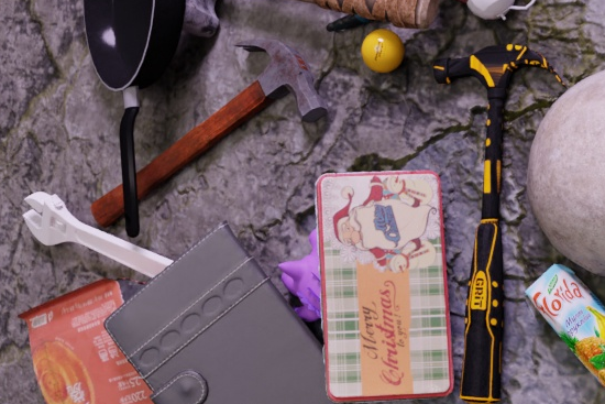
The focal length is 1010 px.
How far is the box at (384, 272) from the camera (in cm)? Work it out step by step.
Edge pixels: (377, 172), (390, 399)
Physical span ~ 20.3 cm
Span in the image = sqrt((390 - 377)**2 + (399 - 172)**2) = 227 px
Depth = focal length * physical span / span in the image = 1010 * 20.3 / 227 = 90.3 cm
